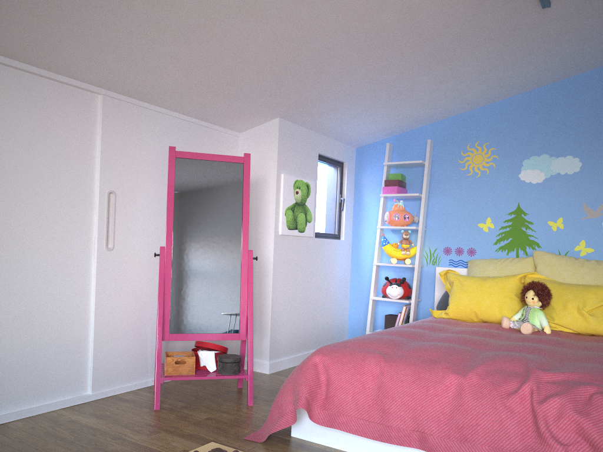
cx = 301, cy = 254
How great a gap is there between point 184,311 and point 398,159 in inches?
95.4

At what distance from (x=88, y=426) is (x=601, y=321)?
9.45ft

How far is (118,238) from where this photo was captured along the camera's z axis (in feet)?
10.1

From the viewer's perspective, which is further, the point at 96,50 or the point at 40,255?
the point at 40,255

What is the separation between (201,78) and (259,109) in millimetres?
638

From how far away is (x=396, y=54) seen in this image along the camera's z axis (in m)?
3.05

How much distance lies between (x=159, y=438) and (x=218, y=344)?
1425 mm

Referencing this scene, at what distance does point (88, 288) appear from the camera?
2934 mm

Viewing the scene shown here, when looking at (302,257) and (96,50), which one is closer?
(96,50)

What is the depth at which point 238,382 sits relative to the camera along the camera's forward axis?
334 cm

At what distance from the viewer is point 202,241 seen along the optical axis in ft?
10.2

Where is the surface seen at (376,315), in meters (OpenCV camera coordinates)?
(0.67, 0.54, 4.62)

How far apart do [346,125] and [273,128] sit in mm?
661

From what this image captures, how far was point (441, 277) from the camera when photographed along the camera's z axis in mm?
3860

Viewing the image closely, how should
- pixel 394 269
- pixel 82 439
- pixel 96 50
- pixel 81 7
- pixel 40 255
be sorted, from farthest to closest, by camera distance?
pixel 394 269, pixel 40 255, pixel 96 50, pixel 82 439, pixel 81 7

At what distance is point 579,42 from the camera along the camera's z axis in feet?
10.7

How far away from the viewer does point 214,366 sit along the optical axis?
10.1 feet

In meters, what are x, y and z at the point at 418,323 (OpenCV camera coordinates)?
(0.75, 0.44, 3.34)

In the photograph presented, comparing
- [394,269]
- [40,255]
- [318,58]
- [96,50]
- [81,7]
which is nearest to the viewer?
[81,7]

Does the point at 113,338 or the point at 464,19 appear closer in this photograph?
the point at 464,19

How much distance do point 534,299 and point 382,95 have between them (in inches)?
66.3

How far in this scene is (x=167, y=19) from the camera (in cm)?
237

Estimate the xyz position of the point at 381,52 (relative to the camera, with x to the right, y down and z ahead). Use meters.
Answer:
(0.46, -1.16, 3.00)
